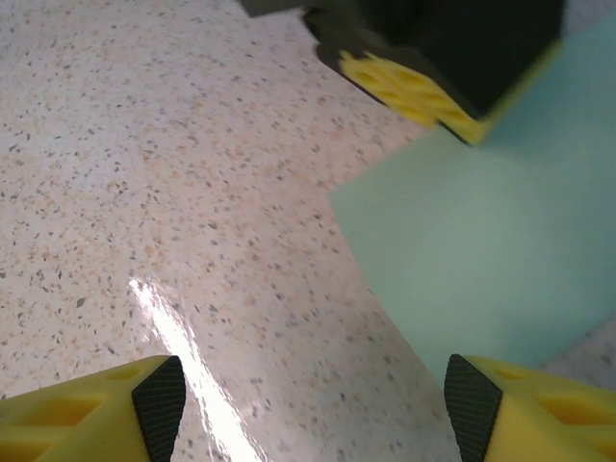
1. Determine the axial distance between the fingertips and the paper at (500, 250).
0.064 m
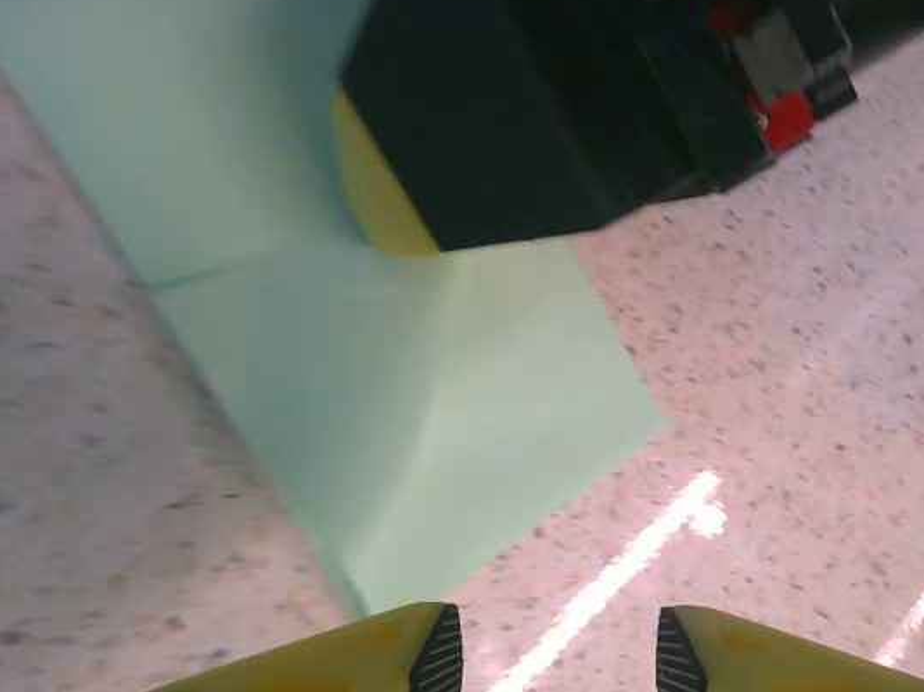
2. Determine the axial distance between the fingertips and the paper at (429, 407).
0.079 m
